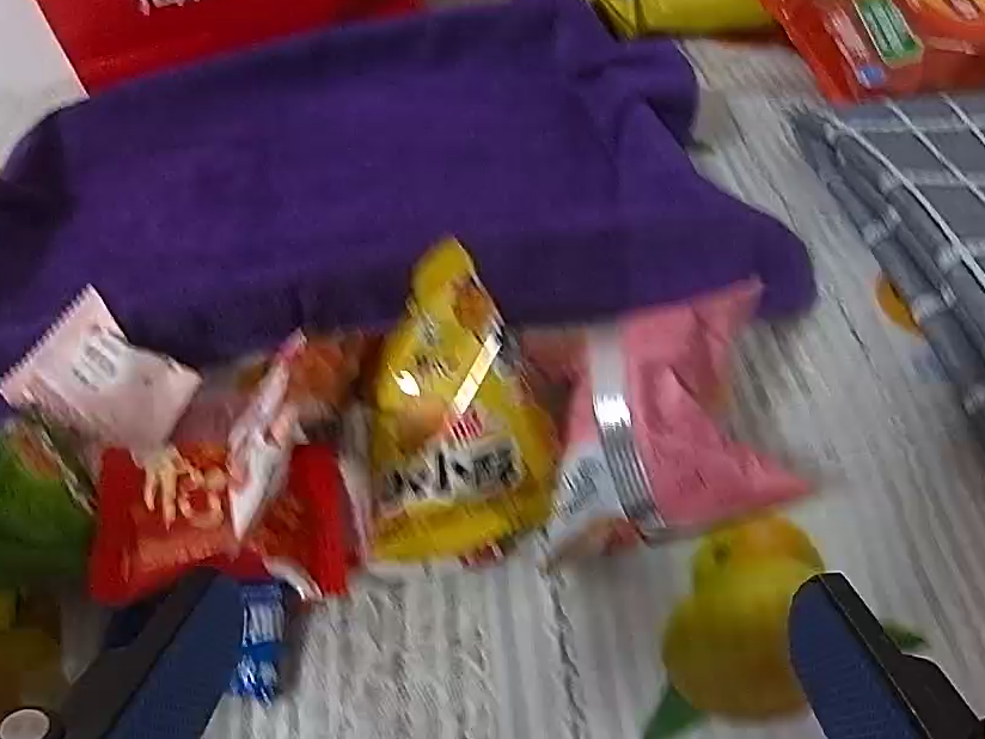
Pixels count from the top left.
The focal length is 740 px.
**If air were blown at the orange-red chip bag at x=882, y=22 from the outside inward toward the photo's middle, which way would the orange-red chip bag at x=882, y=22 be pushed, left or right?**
Left.

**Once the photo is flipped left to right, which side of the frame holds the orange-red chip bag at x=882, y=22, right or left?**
Left.

